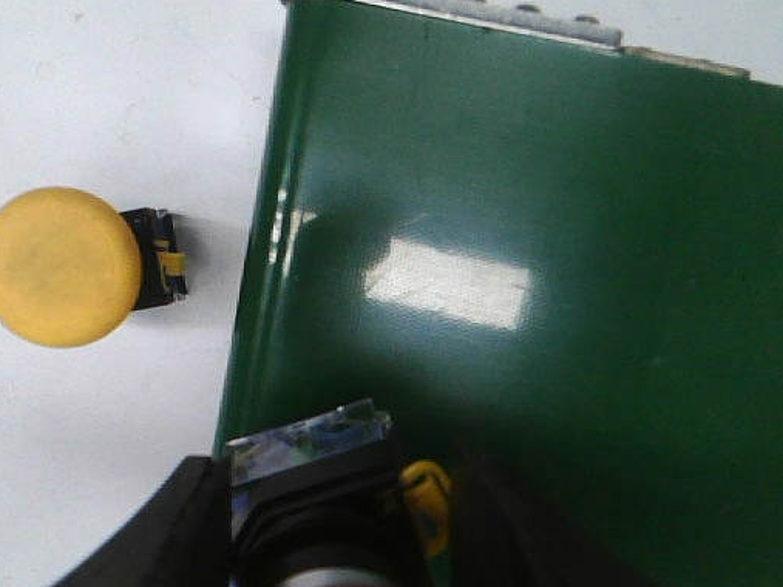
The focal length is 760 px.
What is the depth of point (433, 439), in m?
0.192
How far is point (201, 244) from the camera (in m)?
0.256
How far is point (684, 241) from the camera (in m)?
0.187
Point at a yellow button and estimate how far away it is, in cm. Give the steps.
Position in the image: (61, 258)
Edges: (60, 187), (60, 346)
Size in the image = 346 − 187 = 159 px
Physical size ≈ 3.8 cm
Depth = focal length × physical size ÷ size in the image = 760 × 3.8 ÷ 159 = 18.2 cm
